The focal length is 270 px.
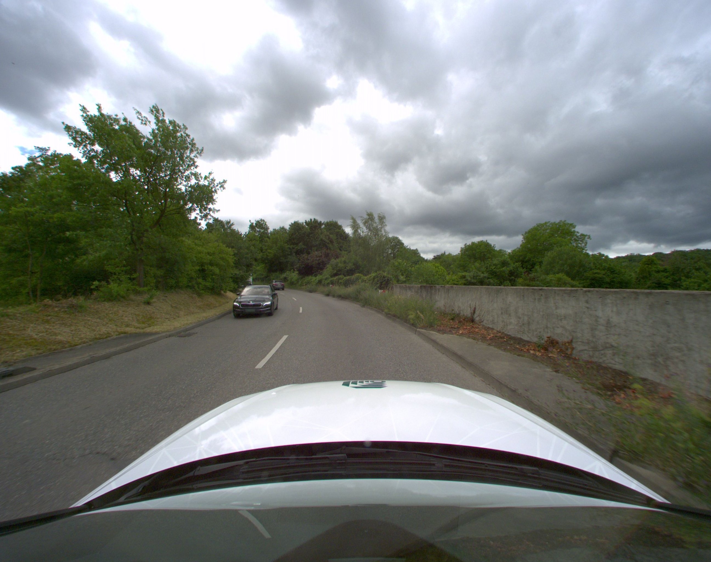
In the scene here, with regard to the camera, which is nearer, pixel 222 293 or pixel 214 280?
pixel 214 280

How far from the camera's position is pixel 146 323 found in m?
9.43

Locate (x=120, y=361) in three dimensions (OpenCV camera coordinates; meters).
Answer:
(-5.03, 1.70, 5.58)

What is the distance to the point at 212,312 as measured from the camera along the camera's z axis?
13073 millimetres

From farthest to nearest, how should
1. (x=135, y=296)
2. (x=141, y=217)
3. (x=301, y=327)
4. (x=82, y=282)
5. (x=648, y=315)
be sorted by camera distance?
(x=82, y=282) > (x=135, y=296) > (x=141, y=217) > (x=301, y=327) > (x=648, y=315)

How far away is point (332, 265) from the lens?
34457 mm

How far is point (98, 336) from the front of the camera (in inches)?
291

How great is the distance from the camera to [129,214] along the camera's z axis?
10.7 m

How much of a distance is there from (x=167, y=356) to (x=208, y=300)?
39.7ft

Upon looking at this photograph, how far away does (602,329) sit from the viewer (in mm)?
3953

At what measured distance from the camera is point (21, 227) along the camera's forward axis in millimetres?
12574

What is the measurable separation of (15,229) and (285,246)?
40676 mm

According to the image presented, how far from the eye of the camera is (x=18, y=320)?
6.53 m

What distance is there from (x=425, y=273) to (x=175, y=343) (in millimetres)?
34434

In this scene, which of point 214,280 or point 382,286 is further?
point 214,280

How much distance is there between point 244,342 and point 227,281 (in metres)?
15.7

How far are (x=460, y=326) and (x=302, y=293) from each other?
90.9ft

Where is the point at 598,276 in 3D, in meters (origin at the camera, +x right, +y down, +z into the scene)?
(35.18, -0.39, 39.33)

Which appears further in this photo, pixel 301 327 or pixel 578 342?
pixel 301 327

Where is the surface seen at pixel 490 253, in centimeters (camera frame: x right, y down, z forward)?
(3562, -706, 7307)

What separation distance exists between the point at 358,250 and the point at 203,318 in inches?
1063

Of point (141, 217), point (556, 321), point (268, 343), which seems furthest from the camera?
point (141, 217)

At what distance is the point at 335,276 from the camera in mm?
34333
